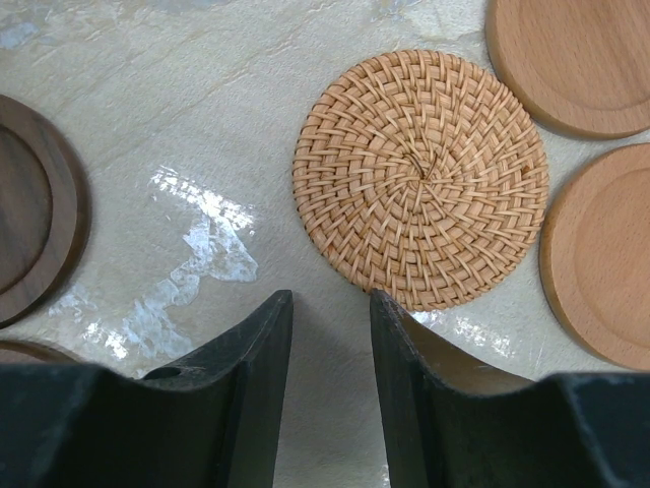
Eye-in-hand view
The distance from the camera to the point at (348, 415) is 153 mm.
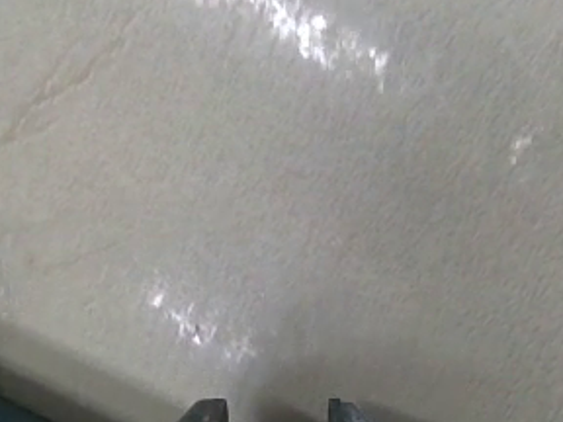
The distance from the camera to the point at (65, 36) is 171 mm.
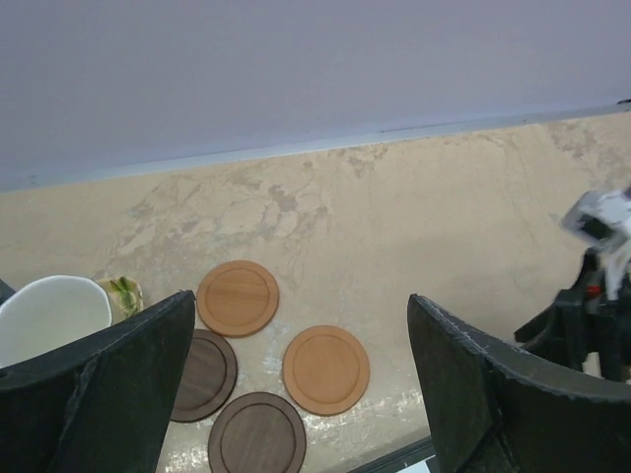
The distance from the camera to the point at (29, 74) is 404 mm.
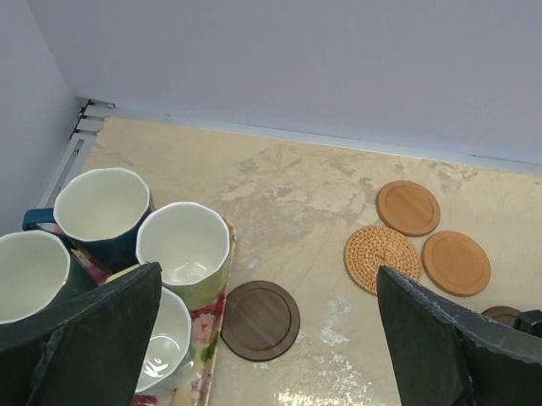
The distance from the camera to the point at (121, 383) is 113 mm.
